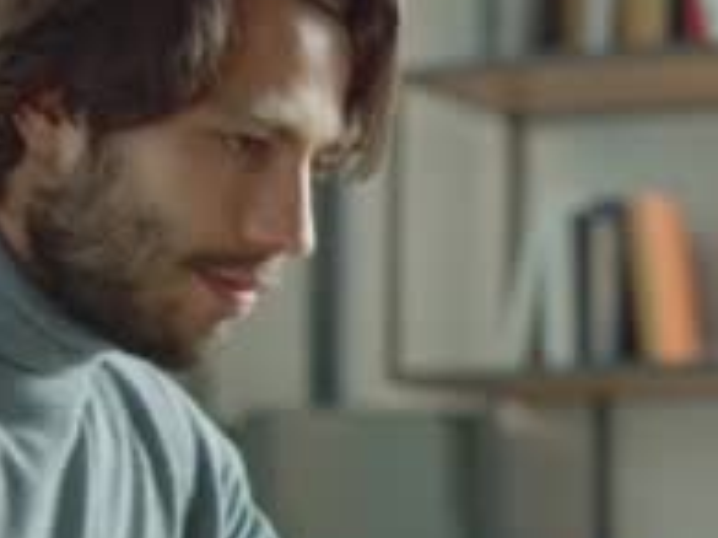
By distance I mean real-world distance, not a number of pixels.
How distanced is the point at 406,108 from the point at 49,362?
2.23m

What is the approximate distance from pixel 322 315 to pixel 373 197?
0.18m

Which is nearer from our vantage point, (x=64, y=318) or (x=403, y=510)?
(x=64, y=318)

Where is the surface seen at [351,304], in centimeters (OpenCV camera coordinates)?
(-1, 5, 382)

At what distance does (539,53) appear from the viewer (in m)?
3.49

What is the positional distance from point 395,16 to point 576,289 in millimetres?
1772

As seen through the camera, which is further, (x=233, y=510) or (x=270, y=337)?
(x=270, y=337)

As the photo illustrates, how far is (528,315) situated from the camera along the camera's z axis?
3.53 metres

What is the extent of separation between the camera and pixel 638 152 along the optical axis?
370cm

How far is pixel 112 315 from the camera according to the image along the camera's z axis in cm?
161

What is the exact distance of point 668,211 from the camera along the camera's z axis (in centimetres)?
351

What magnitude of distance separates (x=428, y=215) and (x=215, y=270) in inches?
85.8

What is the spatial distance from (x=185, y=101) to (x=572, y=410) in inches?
85.0

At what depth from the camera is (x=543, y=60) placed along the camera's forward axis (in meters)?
3.43

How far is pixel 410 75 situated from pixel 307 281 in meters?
0.39

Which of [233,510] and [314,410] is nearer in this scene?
[233,510]

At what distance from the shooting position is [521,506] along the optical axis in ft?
12.2

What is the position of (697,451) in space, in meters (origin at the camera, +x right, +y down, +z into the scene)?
(0.43, 0.23, 3.63)

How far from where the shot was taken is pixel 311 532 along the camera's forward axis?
3433 mm

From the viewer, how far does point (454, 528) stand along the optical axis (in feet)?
11.7

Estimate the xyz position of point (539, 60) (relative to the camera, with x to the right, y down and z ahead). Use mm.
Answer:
(216, -248, 3434)
